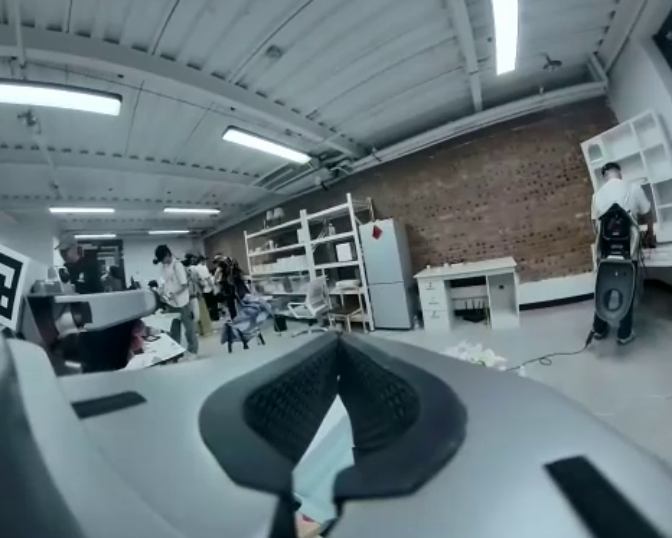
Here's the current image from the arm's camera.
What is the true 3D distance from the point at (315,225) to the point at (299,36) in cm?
327 centimetres
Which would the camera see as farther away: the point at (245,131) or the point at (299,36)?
The point at (245,131)
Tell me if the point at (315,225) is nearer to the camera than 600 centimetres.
Yes
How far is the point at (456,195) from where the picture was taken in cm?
271 centimetres
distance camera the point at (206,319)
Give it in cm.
431 centimetres
